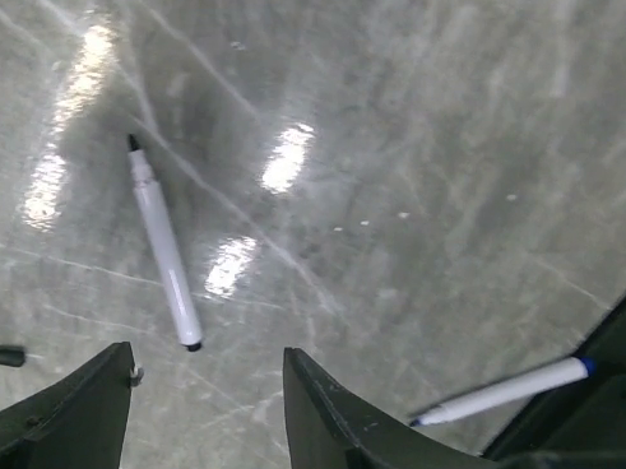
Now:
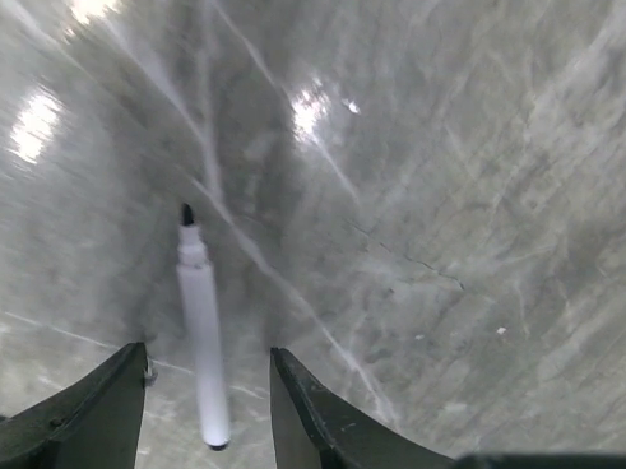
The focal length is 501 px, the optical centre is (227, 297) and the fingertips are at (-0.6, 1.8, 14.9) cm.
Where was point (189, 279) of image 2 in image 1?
[143, 197]
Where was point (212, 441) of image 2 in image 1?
[187, 341]
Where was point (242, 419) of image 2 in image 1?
[212, 326]
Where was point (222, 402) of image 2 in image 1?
[191, 309]
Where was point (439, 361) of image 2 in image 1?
[360, 250]
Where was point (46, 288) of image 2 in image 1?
[39, 223]
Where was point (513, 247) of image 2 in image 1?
[389, 140]
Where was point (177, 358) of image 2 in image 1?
[147, 273]
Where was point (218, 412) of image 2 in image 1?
[189, 319]
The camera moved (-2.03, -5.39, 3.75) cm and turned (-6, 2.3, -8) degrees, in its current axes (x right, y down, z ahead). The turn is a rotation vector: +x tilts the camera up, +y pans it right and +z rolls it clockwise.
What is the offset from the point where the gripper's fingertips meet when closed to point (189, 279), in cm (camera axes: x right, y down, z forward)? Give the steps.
Match in image 1: (143, 197)
Lens distortion: small
With the camera's turn undone = (143, 197) rotated by (6, -2.3, 8) degrees = (139, 128)
Disparity in y = 128 − 279 = -151 px
Pixels from centre = 128 − 297 = -169 px
Depth = (focal length × move down − pixels from centre × move ahead) / disparity = (501 × (-5.39) − (-169) × 3.75) / (-151) = (-2700.39 − (-633.75)) / (-151) = -2066.64 / (-151) = 13.7 cm
Right of the camera = (x − centre x) × depth / focal length = (189 − 227) × 13.7 / 501 = -1.0 cm
Down from the camera = (y − centre y) × depth / focal length = (279 − 297) × 13.7 / 501 = -0.5 cm
From the fingertips = (right, down, depth) − fingertips = (-1.0, -0.5, 13.7) − (-0.6, 1.8, 14.9) = (-0.4, -2.3, -1.2) cm
Between the fingers? no
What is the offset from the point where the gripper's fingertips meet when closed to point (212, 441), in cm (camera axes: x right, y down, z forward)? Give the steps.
Match in image 1: (187, 341)
Lens distortion: small
With the camera's turn undone = (187, 341) rotated by (6, -2.3, 8) degrees = (165, 281)
Disparity in y = 281 − 441 = -160 px
Pixels from centre = 281 − 297 = -16 px
Depth = (focal length × move down − pixels from centre × move ahead) / disparity = (501 × (-5.39) − (-16) × 3.75) / (-160) = (-2700.39 − (-60)) / (-160) = -2640.39 / (-160) = 16.5 cm
Right of the camera = (x − centre x) × depth / focal length = (212 − 227) × 16.5 / 501 = -0.5 cm
Down from the camera = (y − centre y) × depth / focal length = (441 − 297) × 16.5 / 501 = 4.7 cm
From the fingertips = (right, down, depth) − fingertips = (-0.5, 4.7, 16.5) − (-0.6, 1.8, 14.9) = (0.1, 2.9, 1.6) cm
Between the fingers? no
